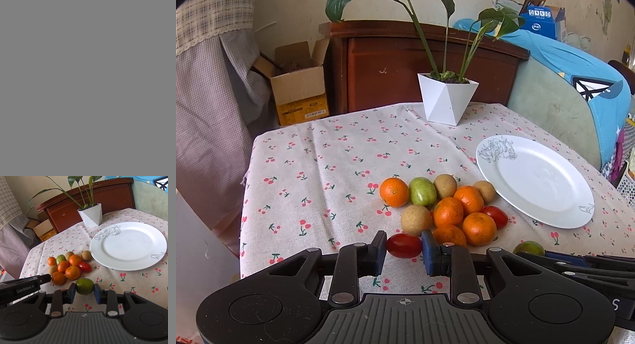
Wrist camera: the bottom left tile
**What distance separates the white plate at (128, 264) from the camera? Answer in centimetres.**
17.4 centimetres, roughly.

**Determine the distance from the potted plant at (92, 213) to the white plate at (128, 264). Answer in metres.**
Close to 0.253 metres.

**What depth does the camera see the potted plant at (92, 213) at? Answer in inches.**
About 13.3 inches.

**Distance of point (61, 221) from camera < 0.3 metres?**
No.

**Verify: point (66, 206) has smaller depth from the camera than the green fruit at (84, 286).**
No.

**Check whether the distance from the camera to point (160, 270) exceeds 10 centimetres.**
Yes.

